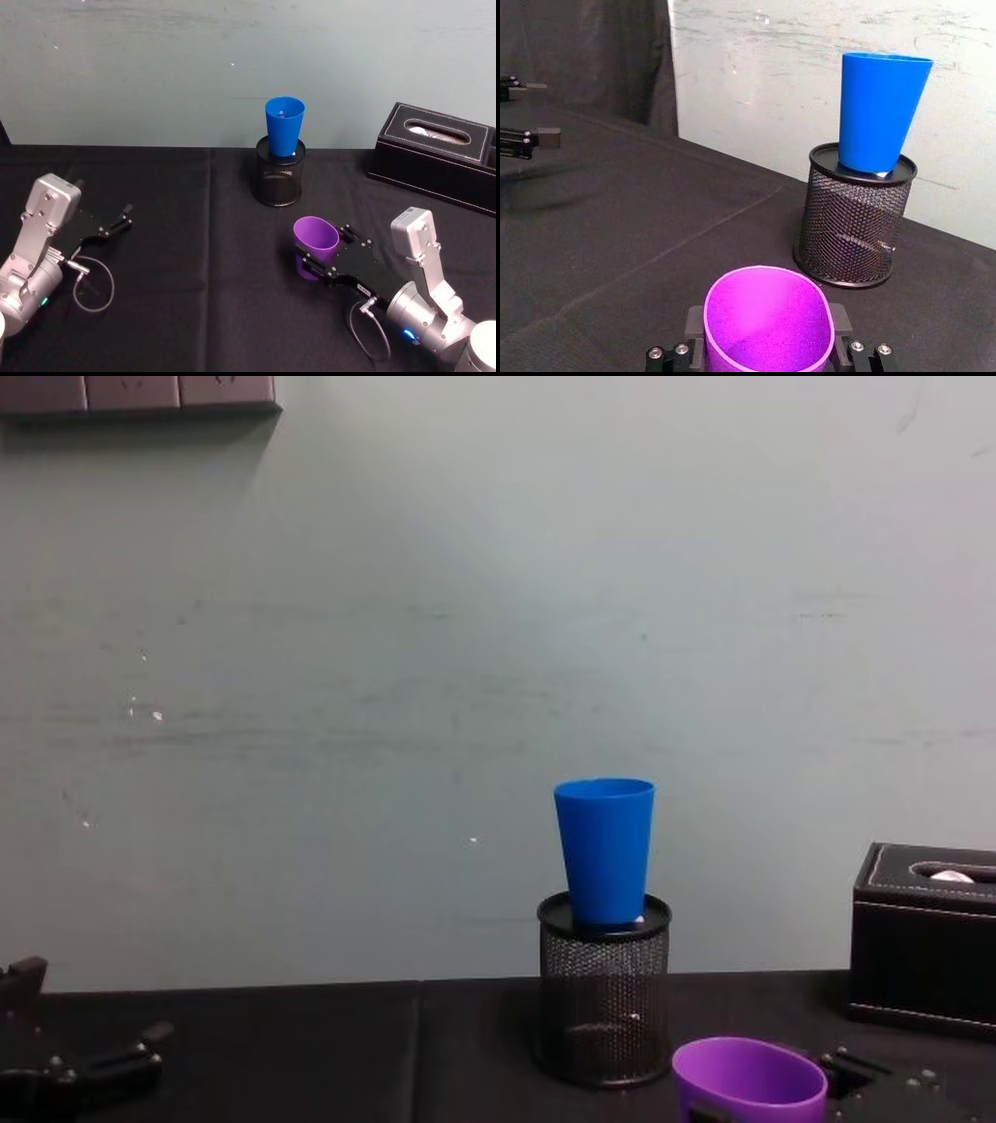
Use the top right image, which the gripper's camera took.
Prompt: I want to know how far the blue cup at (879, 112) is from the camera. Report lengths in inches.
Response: 10.5

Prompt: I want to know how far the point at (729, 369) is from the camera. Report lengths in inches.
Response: 5.1

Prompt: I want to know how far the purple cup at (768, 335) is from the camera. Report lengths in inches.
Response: 6.8

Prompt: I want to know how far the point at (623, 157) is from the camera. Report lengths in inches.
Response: 21.6

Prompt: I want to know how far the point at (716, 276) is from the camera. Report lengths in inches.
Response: 12.5

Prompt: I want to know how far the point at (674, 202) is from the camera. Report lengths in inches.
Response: 17.0

